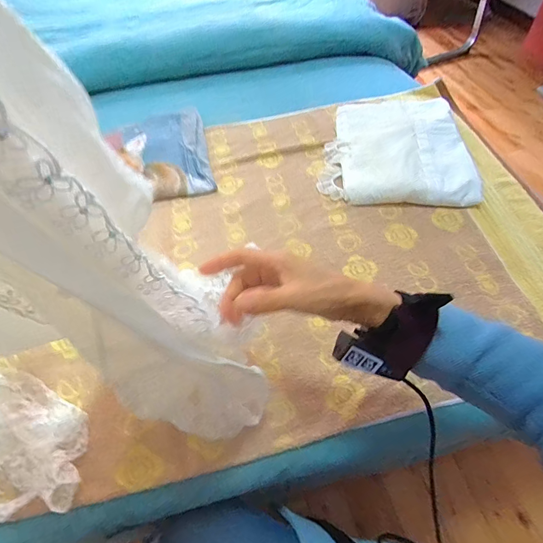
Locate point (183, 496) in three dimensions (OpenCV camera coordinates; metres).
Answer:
(-0.107, 0.274, 0.425)

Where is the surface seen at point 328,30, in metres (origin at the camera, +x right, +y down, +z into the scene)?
(0.157, -0.668, 0.968)

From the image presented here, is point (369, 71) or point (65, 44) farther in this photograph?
point (369, 71)

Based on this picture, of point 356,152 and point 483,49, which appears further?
point 483,49

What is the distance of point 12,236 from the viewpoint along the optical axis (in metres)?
0.149

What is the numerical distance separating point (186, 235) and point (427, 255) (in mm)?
409

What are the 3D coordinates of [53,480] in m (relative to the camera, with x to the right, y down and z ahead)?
(-0.253, 0.242, 0.404)

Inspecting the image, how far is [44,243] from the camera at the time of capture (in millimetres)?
163

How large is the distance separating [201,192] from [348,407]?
45.1cm

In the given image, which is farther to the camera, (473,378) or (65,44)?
(65,44)

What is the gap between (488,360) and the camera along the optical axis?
29.8 cm

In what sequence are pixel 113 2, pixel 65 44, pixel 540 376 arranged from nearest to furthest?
pixel 540 376
pixel 65 44
pixel 113 2

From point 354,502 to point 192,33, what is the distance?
48.60 inches

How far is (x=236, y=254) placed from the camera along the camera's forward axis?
32.3cm

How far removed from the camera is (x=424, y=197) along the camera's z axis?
61.3 cm

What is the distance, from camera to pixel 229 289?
0.334m

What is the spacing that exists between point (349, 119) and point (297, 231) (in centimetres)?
28.9

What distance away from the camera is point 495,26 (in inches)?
66.44

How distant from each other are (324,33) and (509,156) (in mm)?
1079

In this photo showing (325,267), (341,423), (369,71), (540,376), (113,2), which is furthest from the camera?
(113,2)

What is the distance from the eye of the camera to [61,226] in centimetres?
16.7

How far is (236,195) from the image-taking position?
2.149 feet

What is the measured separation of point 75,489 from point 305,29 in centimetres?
113.3
